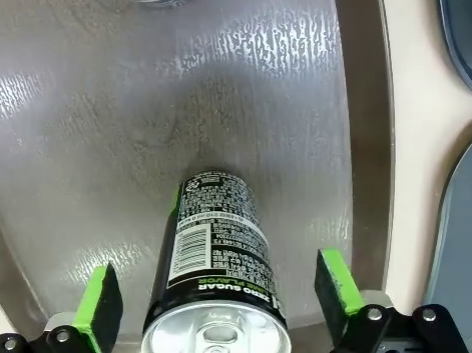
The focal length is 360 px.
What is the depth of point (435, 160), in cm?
21.1
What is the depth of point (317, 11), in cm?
17.9
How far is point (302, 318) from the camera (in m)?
0.263
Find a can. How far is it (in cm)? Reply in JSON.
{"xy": [214, 329], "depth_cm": 11.0}
